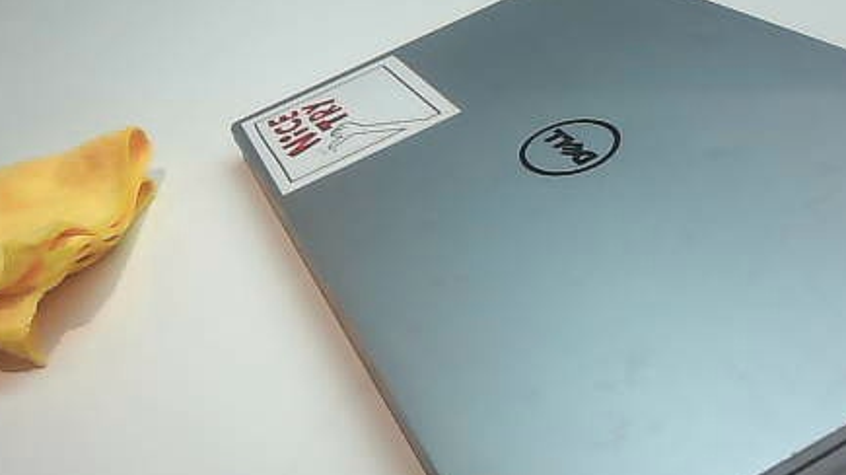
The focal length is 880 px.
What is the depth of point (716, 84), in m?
0.36
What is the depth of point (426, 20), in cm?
56.4
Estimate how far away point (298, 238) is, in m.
0.36
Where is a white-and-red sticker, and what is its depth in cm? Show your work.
Location: (372, 109)
Opposite edges: (262, 159), (426, 83)
Span in pixels = sqrt((426 - 262)^2 + (159 - 83)^2) = 181 px
Actual span: about 8.9 cm
Distance from the camera = focal length * actual span / span in pixels = 880 * 8.9 / 181 = 43.3 cm
